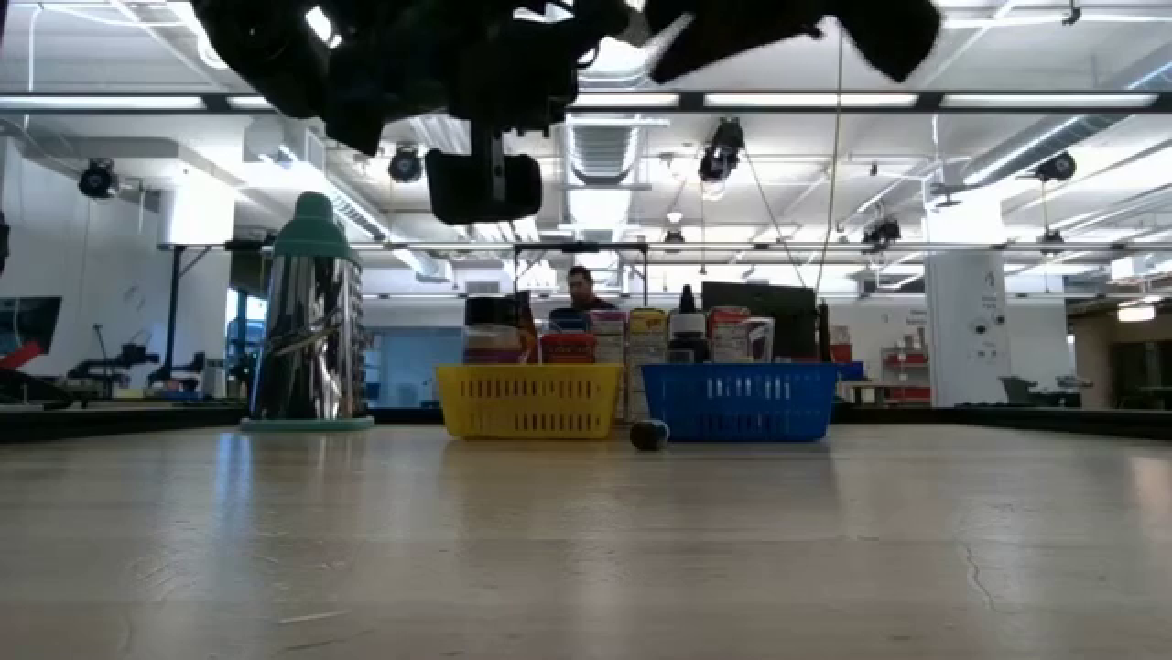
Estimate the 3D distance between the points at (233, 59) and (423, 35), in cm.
13.4
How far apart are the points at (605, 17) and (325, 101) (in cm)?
23.2
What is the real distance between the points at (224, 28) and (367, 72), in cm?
8.7
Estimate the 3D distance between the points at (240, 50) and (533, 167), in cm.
18.9
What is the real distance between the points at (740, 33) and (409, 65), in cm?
17.4
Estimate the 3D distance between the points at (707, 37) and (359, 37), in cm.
20.8
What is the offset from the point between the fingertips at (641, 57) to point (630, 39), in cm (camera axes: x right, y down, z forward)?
-0.5, -1.2, 0.5
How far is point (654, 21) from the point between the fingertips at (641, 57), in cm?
2.0
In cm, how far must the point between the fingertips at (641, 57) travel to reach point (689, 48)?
3.2
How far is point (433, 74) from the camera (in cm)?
31.0
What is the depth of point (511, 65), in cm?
28.3
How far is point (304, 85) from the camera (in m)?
0.381
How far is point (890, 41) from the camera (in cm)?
22.2
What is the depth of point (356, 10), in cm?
39.3
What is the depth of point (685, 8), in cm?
30.9
